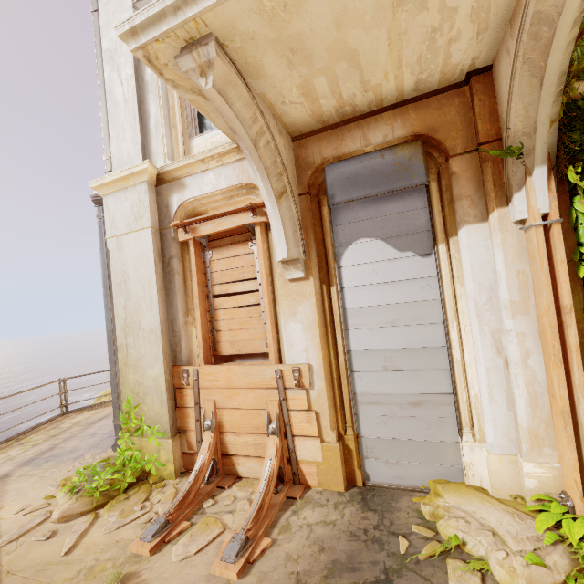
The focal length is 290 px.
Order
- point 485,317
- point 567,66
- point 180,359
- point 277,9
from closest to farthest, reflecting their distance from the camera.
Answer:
1. point 277,9
2. point 567,66
3. point 485,317
4. point 180,359

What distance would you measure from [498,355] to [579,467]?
113cm

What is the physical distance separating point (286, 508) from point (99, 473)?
9.83 feet

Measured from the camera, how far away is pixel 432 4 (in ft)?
7.45

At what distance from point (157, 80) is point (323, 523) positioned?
6.63 m

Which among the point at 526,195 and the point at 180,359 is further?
the point at 180,359

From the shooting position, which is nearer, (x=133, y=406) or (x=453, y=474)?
(x=453, y=474)

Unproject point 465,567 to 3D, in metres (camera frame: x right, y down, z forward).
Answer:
(1.44, 2.27, 2.41)

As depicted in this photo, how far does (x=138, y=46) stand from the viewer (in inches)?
92.4

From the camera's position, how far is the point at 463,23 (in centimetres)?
247

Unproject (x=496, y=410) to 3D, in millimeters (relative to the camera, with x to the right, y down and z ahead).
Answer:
(2159, 1246, 3078)

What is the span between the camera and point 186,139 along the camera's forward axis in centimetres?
485

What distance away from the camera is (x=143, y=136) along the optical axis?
4855 mm

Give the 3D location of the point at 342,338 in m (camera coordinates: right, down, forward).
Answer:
(0.66, 0.60, 3.83)

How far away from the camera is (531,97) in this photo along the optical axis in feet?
8.07

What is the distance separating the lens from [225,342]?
452cm

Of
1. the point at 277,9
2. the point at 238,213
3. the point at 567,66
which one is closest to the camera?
the point at 277,9

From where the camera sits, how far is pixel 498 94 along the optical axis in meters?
2.91

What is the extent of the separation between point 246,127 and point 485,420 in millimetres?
3960

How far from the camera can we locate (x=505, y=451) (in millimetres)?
3053

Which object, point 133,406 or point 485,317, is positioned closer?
point 485,317

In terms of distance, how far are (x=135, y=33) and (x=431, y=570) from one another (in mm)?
5052

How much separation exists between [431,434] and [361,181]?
320 cm
